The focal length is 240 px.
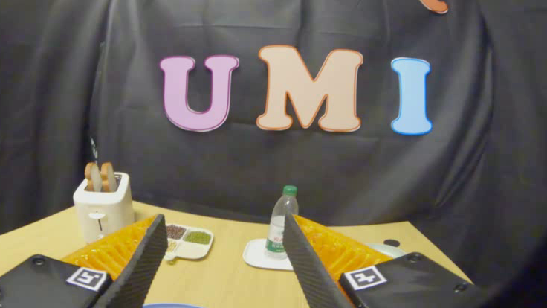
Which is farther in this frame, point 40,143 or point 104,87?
point 104,87

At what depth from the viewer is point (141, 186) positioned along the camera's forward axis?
0.837 metres

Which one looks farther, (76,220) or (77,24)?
(77,24)

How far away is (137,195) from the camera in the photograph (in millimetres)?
845

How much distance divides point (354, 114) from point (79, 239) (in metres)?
0.911

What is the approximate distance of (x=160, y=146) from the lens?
803mm

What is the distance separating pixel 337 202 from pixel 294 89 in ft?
1.529

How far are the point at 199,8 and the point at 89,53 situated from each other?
0.500 metres

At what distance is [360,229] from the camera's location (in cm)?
74.9

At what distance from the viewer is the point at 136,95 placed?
2.511 feet

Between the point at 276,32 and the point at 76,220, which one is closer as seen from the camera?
the point at 76,220

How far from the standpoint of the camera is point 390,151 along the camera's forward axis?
2.581 ft

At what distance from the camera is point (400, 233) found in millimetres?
711

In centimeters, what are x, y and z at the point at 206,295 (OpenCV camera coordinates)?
(-11.5, 33.3, 39.7)

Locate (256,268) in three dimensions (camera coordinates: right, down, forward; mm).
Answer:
(-27, 313, 521)

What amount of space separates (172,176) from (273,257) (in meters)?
0.495

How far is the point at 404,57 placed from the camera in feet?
2.376
